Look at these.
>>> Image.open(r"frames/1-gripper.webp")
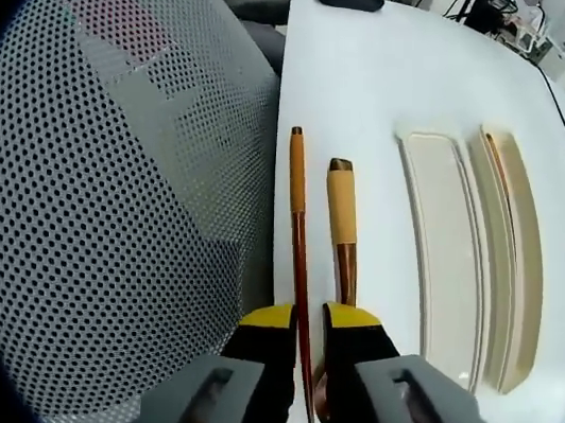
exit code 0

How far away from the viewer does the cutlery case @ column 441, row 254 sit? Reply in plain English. 12.3 cm, roughly.
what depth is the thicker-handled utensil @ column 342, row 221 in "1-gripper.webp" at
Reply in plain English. Estimated at 13.1 cm.
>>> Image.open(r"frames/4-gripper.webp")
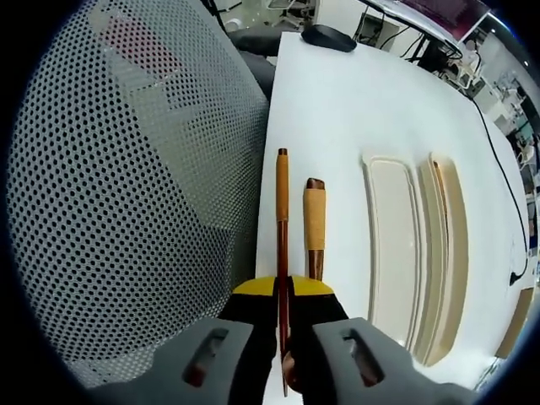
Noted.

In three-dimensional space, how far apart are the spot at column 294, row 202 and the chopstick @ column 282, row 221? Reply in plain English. 1.8 cm or so.
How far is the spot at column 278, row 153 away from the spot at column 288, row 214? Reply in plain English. Looks like 5.4 cm.
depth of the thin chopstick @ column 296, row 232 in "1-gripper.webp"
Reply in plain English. It's roughly 13.6 cm from the lens.
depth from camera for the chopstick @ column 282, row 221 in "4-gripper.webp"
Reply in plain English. The camera is 13.4 cm from the chopstick @ column 282, row 221 in "4-gripper.webp".
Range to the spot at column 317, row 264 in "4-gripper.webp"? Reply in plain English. 12.3 cm or so.
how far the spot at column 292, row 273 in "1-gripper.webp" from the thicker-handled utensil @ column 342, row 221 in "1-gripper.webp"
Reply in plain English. About 4.3 cm.
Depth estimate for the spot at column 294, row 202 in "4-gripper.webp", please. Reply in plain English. The depth is 14.1 cm.
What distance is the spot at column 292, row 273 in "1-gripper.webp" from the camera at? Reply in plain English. The depth is 13.1 cm.
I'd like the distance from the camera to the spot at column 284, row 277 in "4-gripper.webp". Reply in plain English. Roughly 11.6 cm from the viewpoint.
